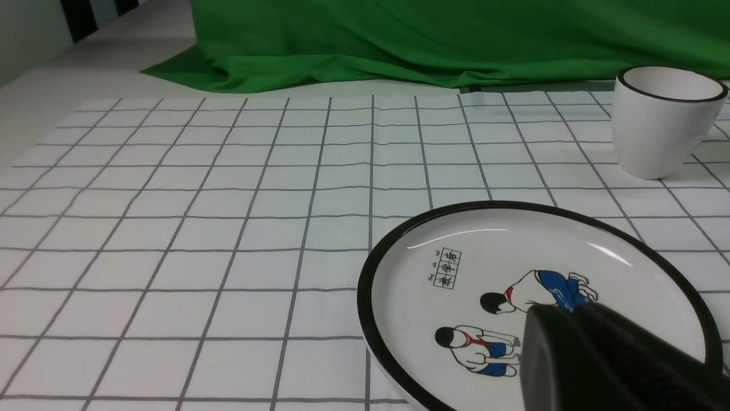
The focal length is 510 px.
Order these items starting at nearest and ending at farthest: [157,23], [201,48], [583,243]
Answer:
[583,243] → [201,48] → [157,23]

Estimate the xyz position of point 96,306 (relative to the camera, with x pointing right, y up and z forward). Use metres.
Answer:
(-0.164, -0.057, 0.313)

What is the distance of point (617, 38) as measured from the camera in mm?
579

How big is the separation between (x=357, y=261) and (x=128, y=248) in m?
0.160

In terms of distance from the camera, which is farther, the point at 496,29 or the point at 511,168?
the point at 496,29

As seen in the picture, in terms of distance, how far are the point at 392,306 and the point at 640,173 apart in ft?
0.842

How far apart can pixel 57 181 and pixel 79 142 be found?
70mm

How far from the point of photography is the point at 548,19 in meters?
0.575

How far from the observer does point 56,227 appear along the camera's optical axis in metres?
0.380

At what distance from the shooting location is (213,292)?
32.1 centimetres

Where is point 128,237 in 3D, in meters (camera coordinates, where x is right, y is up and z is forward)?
(-0.170, -0.018, 0.368)

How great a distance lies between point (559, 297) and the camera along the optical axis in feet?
1.001

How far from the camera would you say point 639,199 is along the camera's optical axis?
15.73 inches

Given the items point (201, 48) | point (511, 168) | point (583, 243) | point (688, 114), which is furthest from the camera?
point (201, 48)

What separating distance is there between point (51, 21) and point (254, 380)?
3.039 ft

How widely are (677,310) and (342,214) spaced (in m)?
0.221

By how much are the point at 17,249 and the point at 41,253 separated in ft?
0.067

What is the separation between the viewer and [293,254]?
13.78 inches

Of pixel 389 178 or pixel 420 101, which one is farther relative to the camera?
pixel 420 101

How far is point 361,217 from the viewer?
38.4cm

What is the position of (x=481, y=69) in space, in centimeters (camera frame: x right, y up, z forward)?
(13.1, 16.3, 59.1)

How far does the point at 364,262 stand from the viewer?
1.018 feet

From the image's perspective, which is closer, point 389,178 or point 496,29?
point 389,178
